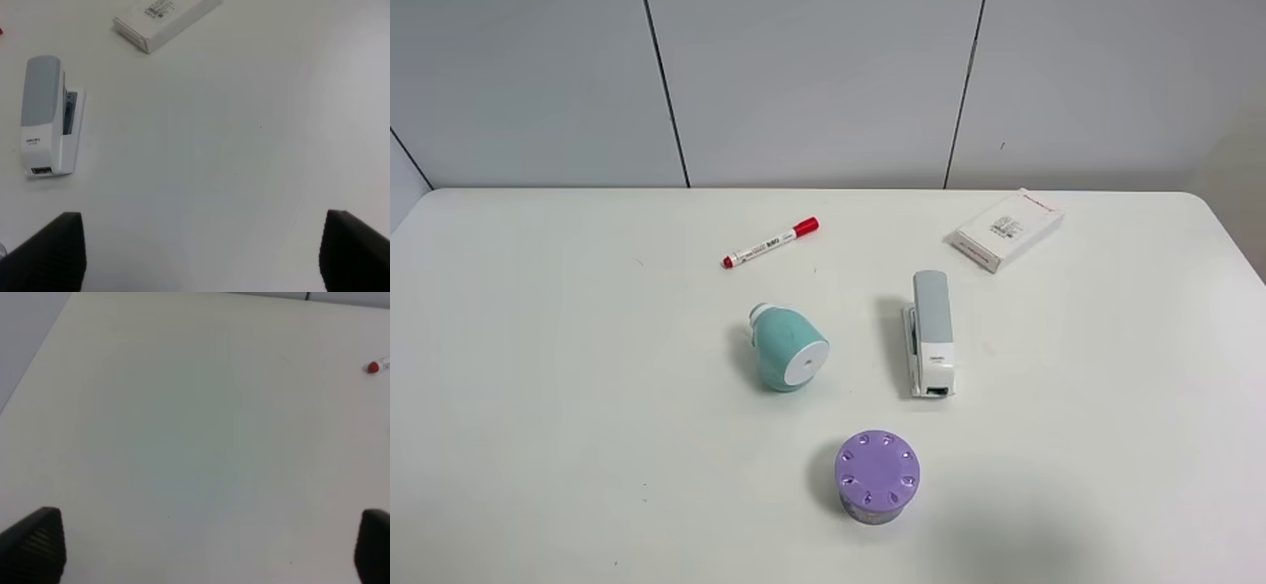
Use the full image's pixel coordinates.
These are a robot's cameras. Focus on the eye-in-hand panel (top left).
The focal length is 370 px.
**Quick one: lateral offset from the jaws to the stapler @ (49,125) (inches)?**
6.1 inches left.

**Can you tell how far the stapler @ (49,125) is from the camera (inches)?**
Approximately 15.1 inches.

